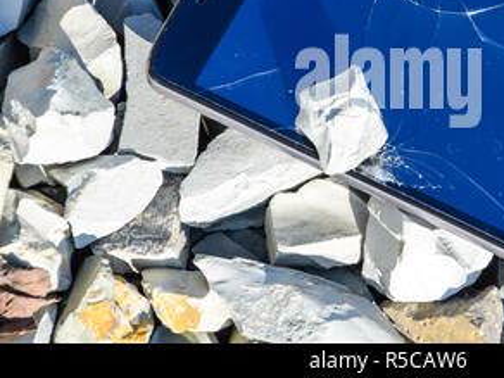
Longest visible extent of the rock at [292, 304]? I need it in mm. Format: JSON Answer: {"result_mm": 58}
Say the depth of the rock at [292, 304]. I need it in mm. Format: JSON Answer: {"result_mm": 369}
